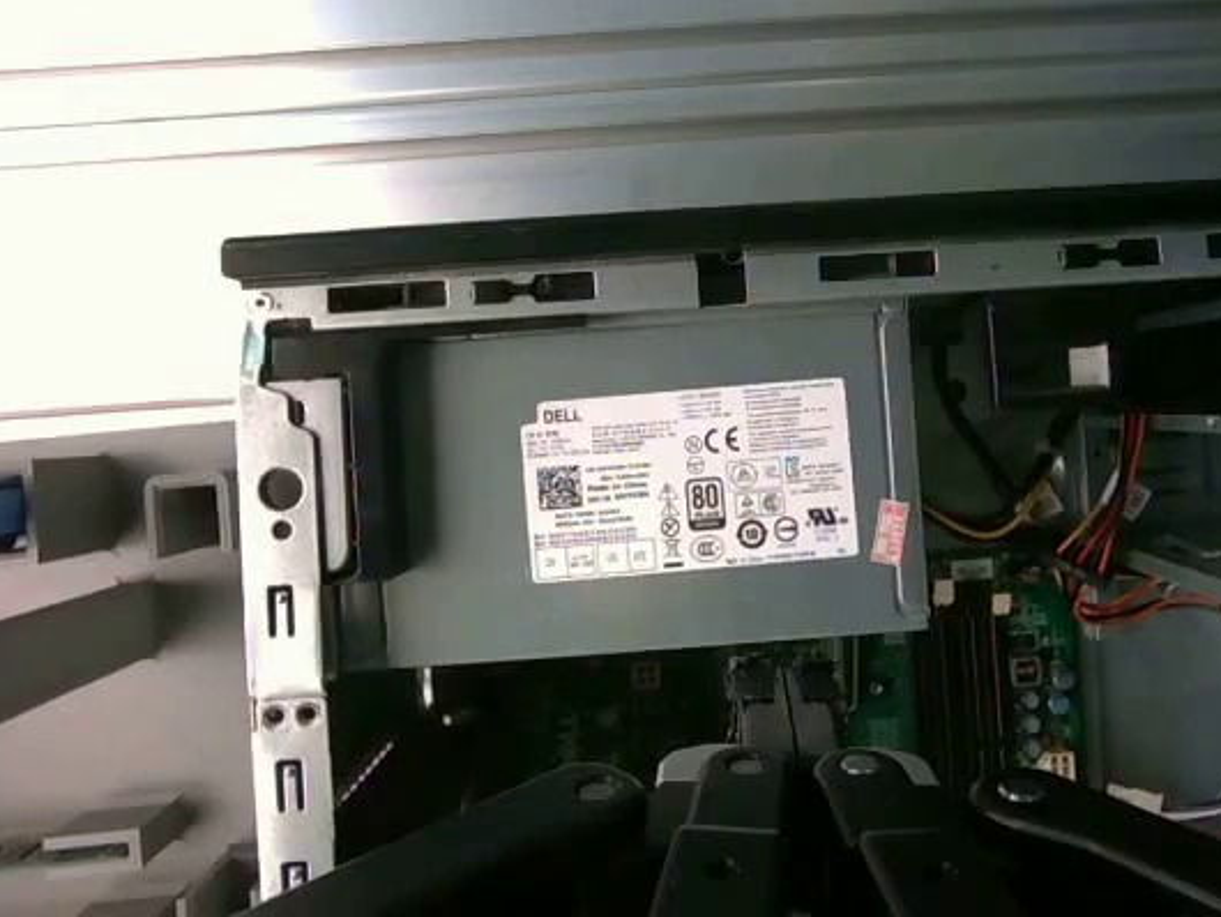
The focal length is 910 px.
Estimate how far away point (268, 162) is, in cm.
37.2
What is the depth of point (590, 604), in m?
0.21
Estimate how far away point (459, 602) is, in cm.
21.3
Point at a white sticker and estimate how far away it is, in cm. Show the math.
Location: (710, 478)
Edge pixels: (526, 495), (850, 466)
Span in pixels = √((850 − 526)² + (495 − 466)²) = 325 px
Real span ≈ 7.7 cm
Depth = focal length × real span ÷ span in pixels = 910 × 7.7 ÷ 325 = 21.6 cm
